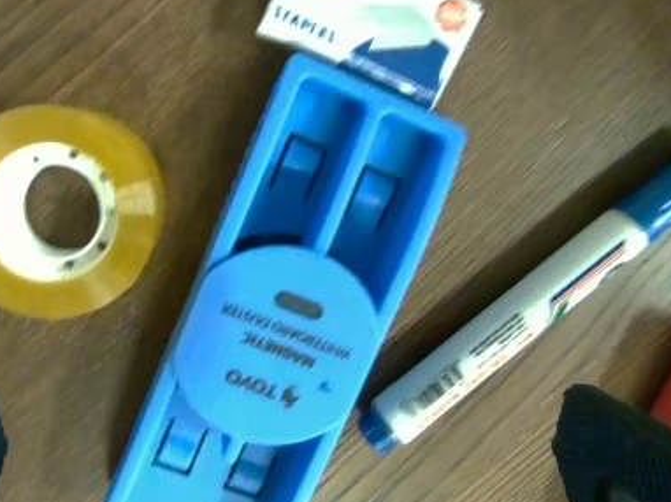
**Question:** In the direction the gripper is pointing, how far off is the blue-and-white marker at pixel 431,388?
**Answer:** Close to 5.6 cm.

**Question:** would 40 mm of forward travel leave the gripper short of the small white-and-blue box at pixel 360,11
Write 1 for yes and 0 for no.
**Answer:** 1

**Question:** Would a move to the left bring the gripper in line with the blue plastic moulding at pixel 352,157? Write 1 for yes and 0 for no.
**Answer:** 0

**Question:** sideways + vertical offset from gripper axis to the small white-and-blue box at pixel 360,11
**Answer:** Move 2.0 cm right and 5.4 cm up.

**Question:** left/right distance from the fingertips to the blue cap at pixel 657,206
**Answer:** 11.0 cm right.

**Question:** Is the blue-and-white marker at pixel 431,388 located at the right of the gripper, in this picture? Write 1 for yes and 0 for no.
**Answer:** 1

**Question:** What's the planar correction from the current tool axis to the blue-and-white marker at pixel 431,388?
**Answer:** It's 4.4 cm right and 4.7 cm down in the gripper's frame.

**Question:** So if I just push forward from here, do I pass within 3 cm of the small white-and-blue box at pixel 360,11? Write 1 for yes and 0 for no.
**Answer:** 0

